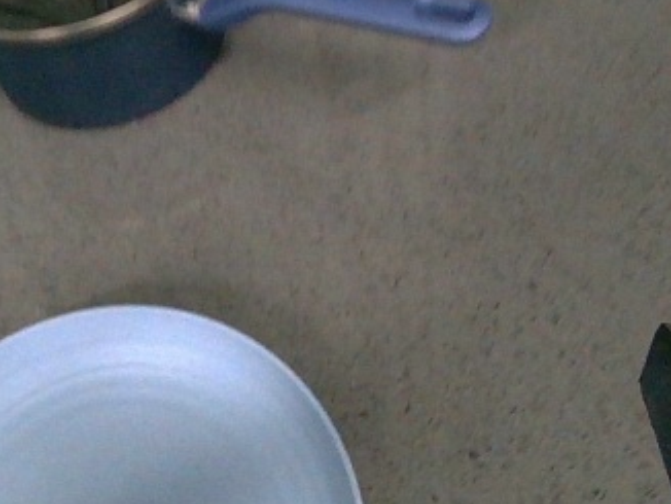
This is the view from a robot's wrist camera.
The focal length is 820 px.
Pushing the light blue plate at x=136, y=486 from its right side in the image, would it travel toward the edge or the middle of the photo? the edge
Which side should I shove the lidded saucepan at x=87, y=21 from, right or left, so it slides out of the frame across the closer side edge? right
